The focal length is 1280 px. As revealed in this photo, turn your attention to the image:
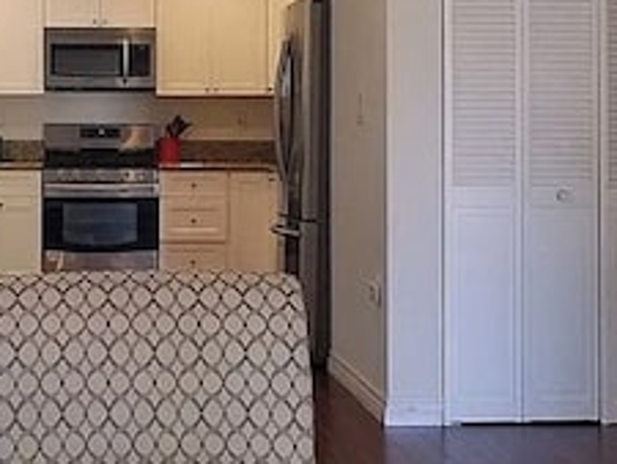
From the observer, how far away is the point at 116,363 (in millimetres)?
2656

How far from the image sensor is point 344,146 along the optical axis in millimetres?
5712

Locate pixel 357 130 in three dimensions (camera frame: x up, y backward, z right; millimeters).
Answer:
(426, -5426, 202)

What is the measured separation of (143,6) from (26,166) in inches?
51.5

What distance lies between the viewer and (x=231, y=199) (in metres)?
8.36

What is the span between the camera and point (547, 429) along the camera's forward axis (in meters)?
5.05

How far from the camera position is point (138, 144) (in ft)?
28.7

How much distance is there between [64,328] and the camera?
2.66m

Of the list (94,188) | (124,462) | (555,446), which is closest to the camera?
(124,462)

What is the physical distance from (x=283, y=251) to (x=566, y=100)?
2.03 m

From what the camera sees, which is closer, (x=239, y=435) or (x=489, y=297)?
(x=239, y=435)

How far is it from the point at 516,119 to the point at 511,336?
824mm

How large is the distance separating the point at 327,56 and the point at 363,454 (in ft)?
7.06

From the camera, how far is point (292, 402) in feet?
8.92

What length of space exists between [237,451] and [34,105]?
640 cm

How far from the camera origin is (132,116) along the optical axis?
8796mm

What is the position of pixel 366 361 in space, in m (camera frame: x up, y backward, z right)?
(-0.52, -5.40, 0.23)

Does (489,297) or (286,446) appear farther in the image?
(489,297)

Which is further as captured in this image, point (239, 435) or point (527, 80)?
point (527, 80)

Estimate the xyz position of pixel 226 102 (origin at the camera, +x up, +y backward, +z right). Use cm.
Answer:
(89, -880, -56)

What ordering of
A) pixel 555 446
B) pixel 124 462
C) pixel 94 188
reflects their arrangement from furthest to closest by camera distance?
pixel 94 188 → pixel 555 446 → pixel 124 462

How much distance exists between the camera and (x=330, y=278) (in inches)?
240

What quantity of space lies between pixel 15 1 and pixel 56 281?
19.2ft
